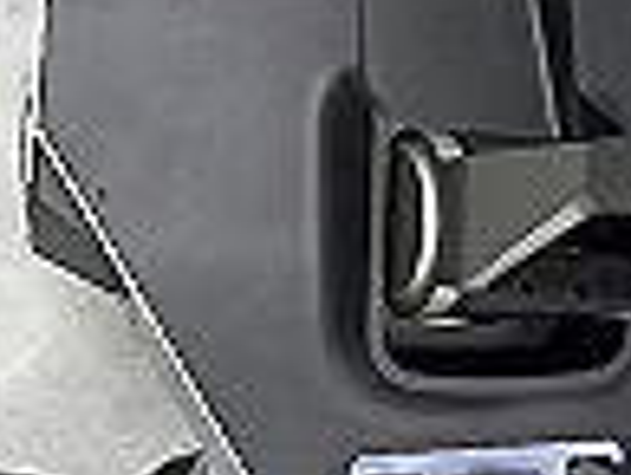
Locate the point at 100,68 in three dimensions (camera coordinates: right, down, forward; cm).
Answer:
(-14.7, -11.6, 39.3)

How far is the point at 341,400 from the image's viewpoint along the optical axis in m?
0.411

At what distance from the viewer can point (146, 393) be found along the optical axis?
713 mm

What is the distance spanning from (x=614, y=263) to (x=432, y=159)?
138 mm

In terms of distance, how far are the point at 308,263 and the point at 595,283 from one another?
0.192 metres

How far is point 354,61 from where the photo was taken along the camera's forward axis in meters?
0.440

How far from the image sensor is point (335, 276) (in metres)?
0.413

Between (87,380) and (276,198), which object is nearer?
(276,198)

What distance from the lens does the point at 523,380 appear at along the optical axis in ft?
1.394

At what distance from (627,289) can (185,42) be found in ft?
1.035

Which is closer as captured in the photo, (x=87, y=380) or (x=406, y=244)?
(x=406, y=244)

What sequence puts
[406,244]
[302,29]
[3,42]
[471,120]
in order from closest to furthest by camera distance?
1. [406,244]
2. [302,29]
3. [471,120]
4. [3,42]

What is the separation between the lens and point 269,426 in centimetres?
39.6

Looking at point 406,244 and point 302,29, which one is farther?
point 302,29

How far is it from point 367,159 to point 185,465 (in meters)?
0.298

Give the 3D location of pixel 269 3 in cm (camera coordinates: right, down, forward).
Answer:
(-3.4, -17.4, 42.9)

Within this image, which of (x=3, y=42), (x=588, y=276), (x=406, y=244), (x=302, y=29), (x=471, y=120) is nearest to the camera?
(x=588, y=276)

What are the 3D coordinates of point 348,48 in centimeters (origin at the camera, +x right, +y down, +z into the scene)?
(2.4, -14.2, 44.0)

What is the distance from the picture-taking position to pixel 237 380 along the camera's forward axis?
1.290 ft

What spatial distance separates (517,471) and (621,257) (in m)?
0.231

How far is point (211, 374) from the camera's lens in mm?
390

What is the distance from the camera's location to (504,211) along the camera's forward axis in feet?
1.051

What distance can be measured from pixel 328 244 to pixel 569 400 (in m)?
0.226
